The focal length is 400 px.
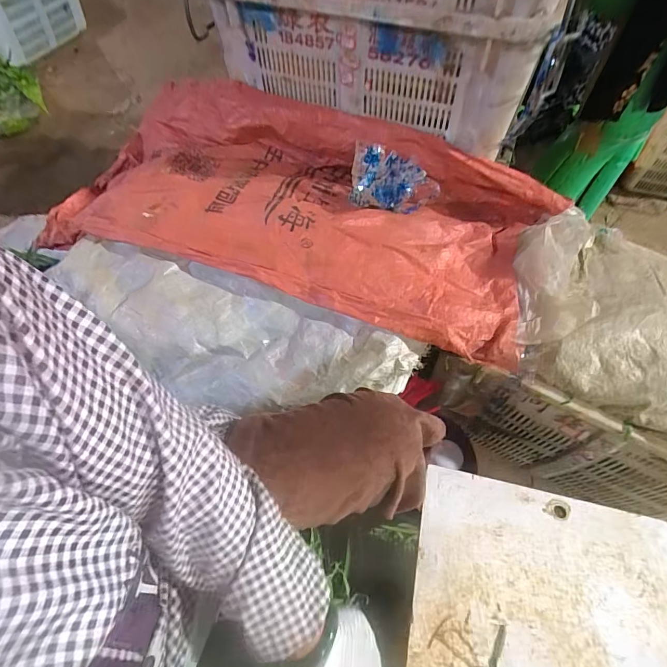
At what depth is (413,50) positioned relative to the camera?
28.07 inches

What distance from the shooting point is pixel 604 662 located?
19.65 inches

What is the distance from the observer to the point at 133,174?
31.96 inches

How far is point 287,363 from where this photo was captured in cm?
64.7

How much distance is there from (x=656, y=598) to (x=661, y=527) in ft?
0.34

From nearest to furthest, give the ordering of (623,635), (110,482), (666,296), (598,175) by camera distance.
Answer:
(110,482) < (623,635) < (666,296) < (598,175)

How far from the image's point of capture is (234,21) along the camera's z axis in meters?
0.71

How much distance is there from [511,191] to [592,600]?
72.6 cm

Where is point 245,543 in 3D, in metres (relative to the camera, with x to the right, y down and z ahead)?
(-0.082, 0.196, 0.368)

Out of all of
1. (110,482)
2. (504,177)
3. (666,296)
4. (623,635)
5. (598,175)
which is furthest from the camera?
(598,175)

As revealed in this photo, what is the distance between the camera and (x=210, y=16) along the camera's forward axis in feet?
2.38

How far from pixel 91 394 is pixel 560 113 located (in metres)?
1.44

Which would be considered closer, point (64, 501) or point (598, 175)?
point (64, 501)

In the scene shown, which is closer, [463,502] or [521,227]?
[463,502]

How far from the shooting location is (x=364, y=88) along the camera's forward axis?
802mm

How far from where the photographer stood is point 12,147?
155.1 centimetres

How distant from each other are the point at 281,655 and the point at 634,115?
120.9 centimetres

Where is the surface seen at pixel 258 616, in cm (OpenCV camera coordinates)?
(-6.9, 26.0, 36.0)

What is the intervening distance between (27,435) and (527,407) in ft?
2.47

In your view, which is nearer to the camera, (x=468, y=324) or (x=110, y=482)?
(x=110, y=482)

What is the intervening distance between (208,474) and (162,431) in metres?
0.07

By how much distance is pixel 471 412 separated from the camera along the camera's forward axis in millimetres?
836

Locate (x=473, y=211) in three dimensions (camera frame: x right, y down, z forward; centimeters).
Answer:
(32.2, -28.1, 91.7)
